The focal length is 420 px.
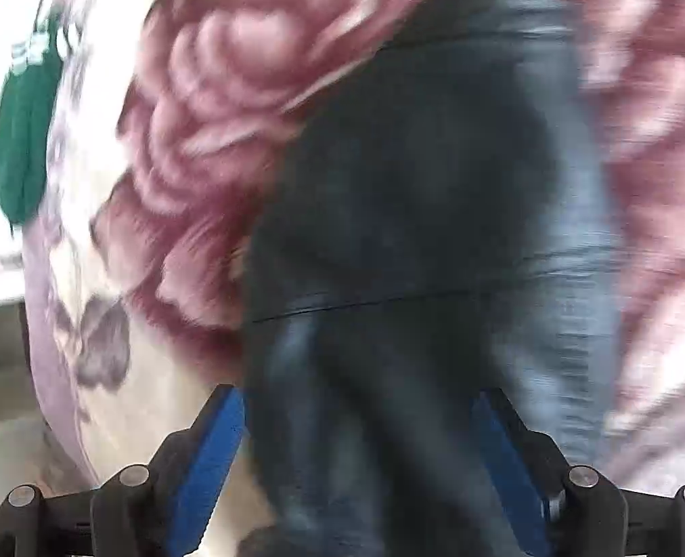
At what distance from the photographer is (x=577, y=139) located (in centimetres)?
12.9

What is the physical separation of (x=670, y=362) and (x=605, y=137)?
10.0cm

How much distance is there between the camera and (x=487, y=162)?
0.142 meters

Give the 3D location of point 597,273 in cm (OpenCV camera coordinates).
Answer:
(8.8, -0.2, 12.8)

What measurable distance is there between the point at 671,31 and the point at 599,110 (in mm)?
55

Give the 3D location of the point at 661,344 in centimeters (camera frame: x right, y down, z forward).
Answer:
(13.5, 2.8, 14.1)

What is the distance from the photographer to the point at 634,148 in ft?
0.447

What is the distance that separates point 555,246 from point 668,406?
0.330 feet

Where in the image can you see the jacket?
[429,231]

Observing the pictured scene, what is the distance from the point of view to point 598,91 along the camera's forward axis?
5.48 inches

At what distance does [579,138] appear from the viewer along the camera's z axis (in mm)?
129

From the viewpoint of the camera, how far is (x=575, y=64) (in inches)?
5.07

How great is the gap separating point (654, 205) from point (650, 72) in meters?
0.057

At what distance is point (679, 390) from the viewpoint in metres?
0.138

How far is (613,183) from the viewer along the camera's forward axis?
14.4 centimetres
